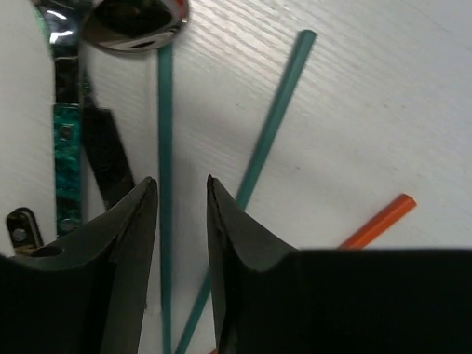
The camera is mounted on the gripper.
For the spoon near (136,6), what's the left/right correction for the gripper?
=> 1.8 cm left
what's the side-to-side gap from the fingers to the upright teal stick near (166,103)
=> 0.9 cm left
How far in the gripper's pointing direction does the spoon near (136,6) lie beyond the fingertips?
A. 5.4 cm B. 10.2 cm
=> A
